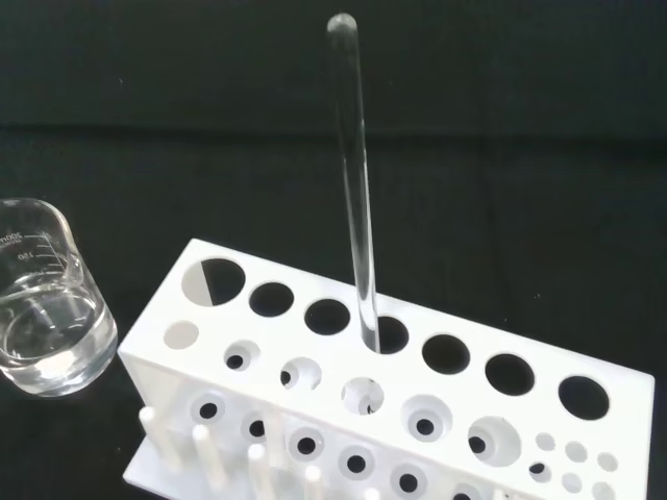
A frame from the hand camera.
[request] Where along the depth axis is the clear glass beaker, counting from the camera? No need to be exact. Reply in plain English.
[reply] Roughly 33 cm.
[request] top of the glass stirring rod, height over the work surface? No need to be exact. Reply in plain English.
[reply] It reaches 25 cm.
